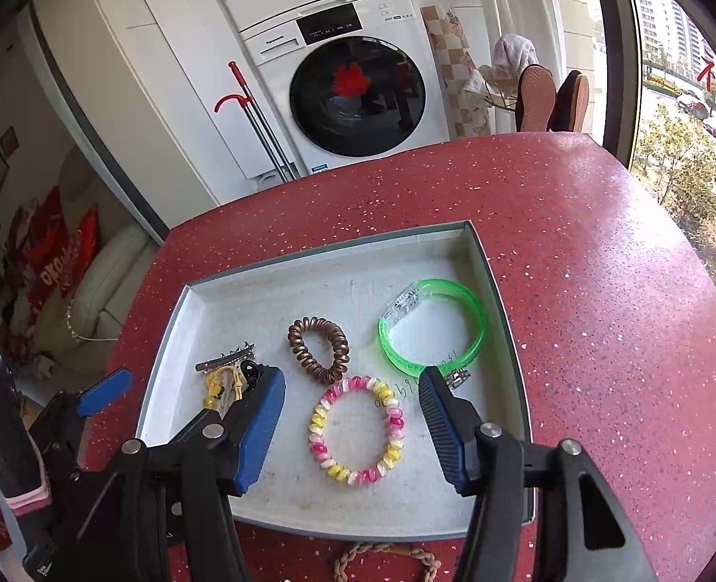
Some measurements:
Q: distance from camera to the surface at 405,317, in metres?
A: Around 0.216 m
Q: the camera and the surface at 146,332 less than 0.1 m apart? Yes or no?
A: No
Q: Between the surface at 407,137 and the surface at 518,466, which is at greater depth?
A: The surface at 407,137
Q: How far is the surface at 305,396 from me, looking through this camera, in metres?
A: Around 0.199 m
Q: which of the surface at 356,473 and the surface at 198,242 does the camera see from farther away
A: The surface at 198,242
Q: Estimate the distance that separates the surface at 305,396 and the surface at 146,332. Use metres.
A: Around 0.276 m
